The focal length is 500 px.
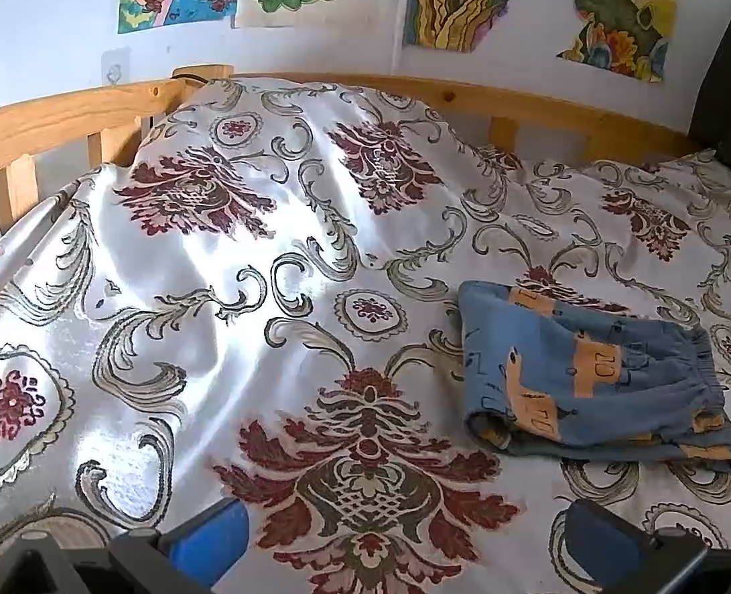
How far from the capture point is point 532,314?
14.83 inches

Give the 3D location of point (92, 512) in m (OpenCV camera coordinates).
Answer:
(-0.115, 0.082, 0.168)

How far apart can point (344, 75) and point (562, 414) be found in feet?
2.43

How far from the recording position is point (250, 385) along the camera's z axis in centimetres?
31.3

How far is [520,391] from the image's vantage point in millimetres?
314

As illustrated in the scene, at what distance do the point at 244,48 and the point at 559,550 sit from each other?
0.94 meters

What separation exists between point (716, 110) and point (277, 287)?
2.668ft

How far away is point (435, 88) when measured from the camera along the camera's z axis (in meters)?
0.83

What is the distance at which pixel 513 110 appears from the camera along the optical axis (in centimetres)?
83.9

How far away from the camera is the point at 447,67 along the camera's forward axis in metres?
0.86

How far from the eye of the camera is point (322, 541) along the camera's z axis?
0.22m

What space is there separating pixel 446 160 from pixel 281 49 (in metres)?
0.42

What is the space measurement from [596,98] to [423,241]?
601 millimetres

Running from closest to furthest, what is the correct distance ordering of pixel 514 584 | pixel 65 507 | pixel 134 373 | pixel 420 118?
1. pixel 65 507
2. pixel 514 584
3. pixel 134 373
4. pixel 420 118

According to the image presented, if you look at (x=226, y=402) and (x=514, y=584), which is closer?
(x=514, y=584)

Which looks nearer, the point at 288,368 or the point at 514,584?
the point at 514,584

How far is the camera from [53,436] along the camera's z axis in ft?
0.63

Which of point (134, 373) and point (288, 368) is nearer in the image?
point (134, 373)

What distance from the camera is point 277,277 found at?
1.346ft

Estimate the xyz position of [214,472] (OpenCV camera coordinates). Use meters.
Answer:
(-0.081, 0.089, 0.241)

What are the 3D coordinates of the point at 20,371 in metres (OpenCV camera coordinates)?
(-0.177, 0.029, 0.207)

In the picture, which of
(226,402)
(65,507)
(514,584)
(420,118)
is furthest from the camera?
(420,118)

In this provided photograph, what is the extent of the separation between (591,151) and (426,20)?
0.40 metres
